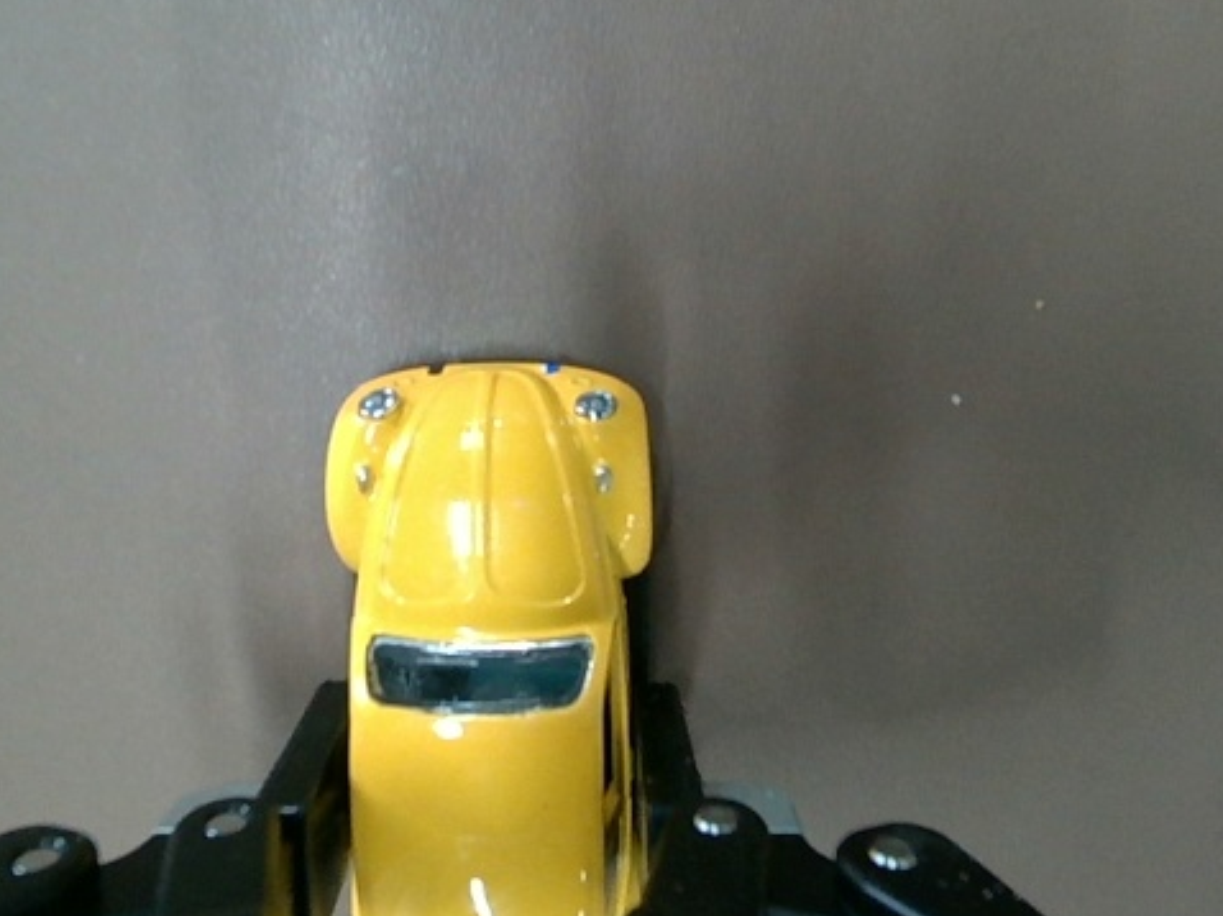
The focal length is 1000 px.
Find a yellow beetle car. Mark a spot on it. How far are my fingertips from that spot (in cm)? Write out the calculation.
Where the fingertips would meet: at (495, 736), depth ≈ 16.4 cm
Yellow beetle car: at (489, 484), depth ≈ 13.0 cm
Ahead = object depth - fingertip depth = 13.0 - 16.4 = -3.4 cm
Right of the fingertips ≈ 0.1 cm
Down from the fingertips ≈ -4.6 cm
Total distance = √(ahead² + right² + down²) = √((-3.4)² + 0.1² + (-4.6)²) = 5.7 cm
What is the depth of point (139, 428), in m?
0.16
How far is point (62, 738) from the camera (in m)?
0.17
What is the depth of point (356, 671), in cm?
12.9
